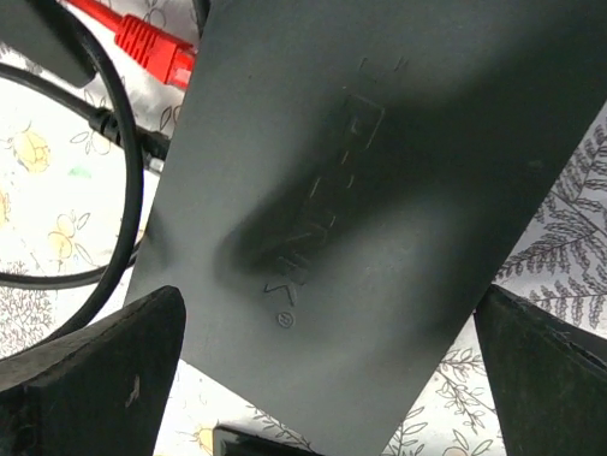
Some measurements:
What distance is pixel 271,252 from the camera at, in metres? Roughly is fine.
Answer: 0.15 metres
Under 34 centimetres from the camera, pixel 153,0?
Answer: Yes
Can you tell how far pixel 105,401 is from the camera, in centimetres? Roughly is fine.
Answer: 10 centimetres
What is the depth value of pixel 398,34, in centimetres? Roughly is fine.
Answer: 12 centimetres
